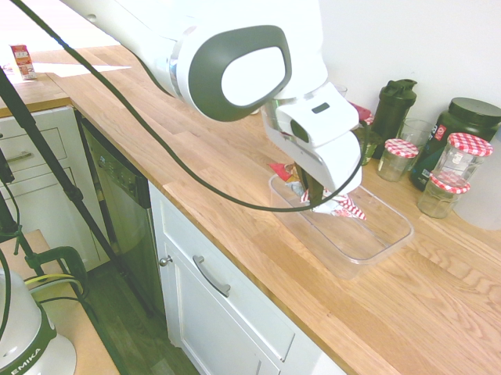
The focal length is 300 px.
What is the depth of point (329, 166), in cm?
34.8
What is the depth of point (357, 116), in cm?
33.7
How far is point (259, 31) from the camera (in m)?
0.27
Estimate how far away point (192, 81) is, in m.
0.28
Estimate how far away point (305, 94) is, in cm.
34.5
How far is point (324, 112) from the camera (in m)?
0.34
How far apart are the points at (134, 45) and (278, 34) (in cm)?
16.4
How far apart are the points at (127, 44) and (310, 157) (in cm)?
25.1
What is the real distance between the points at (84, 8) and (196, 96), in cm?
13.7
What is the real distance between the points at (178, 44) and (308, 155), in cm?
20.5
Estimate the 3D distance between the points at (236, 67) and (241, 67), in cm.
0.5
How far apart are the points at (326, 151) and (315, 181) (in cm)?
12.6
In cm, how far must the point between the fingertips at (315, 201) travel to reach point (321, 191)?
3.4
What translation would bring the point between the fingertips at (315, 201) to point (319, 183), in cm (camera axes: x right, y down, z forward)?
-0.3, -3.0, -4.3
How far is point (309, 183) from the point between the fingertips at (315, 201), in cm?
5.9
